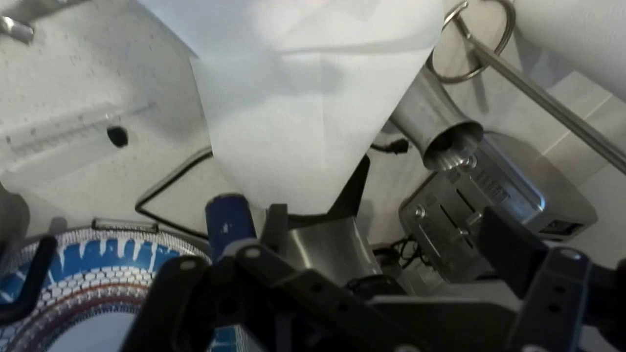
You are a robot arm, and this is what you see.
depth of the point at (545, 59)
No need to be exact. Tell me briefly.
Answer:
It's about 625 millimeters away.
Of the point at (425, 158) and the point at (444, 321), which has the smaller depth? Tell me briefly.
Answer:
The nearer one is the point at (444, 321).
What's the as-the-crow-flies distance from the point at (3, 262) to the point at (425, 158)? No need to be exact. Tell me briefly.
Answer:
~519 millimeters
